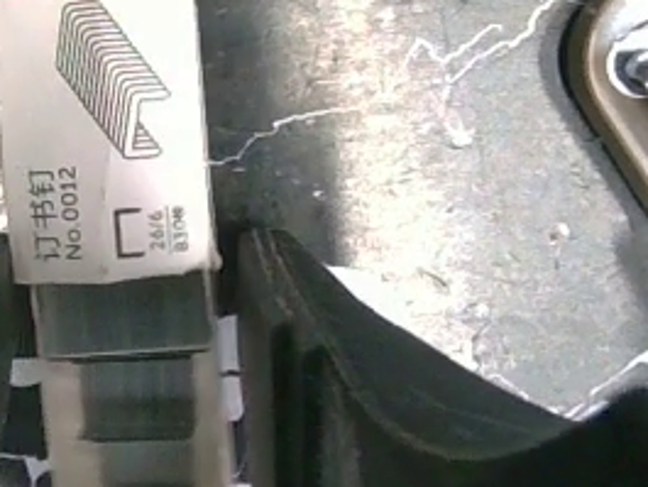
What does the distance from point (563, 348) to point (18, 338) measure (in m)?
0.086

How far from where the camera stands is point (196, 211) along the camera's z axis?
0.132m

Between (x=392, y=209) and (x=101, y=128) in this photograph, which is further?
(x=392, y=209)

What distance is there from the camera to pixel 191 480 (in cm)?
14.7

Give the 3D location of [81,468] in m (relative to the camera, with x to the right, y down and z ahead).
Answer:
(-0.037, 0.034, 0.145)

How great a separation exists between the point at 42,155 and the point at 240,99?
0.035 m

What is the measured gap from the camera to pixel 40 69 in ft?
0.418

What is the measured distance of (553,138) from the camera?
0.156m

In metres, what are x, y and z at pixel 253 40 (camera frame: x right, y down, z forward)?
(-0.011, -0.032, 0.149)

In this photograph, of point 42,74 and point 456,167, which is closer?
point 42,74

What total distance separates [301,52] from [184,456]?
2.52 inches

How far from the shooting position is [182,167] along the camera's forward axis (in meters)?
0.131

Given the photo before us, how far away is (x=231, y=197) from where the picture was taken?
152mm

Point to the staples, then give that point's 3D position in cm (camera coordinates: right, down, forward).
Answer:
(86, 84), at (-3.2, -2.2, 12.8)

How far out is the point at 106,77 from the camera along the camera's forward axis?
0.128 meters

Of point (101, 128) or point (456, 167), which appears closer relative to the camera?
point (101, 128)

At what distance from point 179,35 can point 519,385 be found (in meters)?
0.079

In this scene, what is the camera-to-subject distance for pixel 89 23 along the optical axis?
126mm
